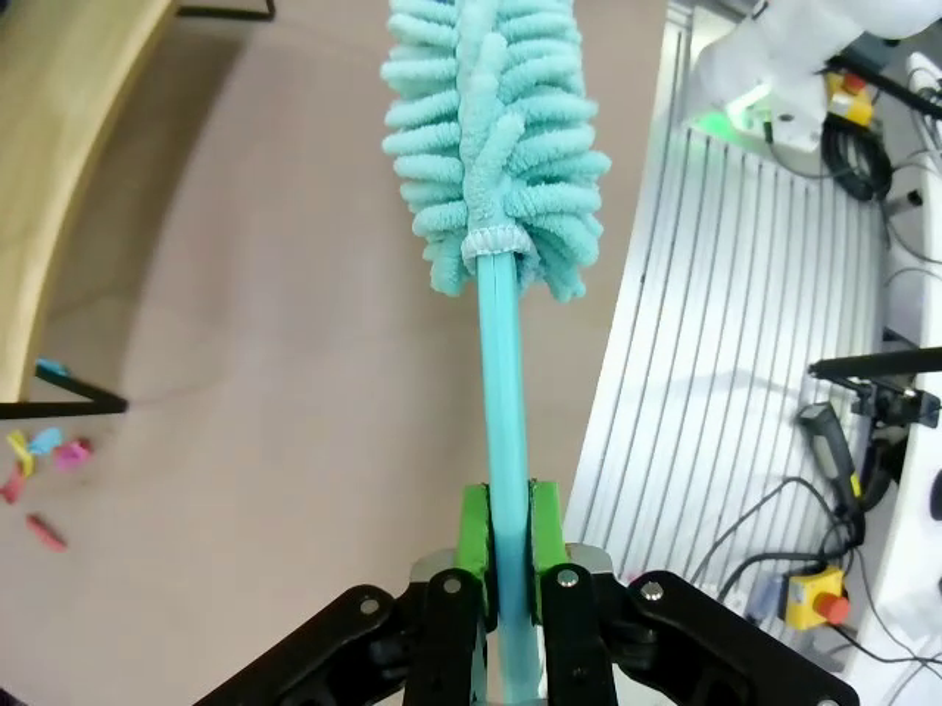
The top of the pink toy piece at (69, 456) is 15.8 centimetres above the tabletop.
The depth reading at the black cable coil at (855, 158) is 67.2 centimetres.
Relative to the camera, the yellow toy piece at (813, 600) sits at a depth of 56.6 centimetres.
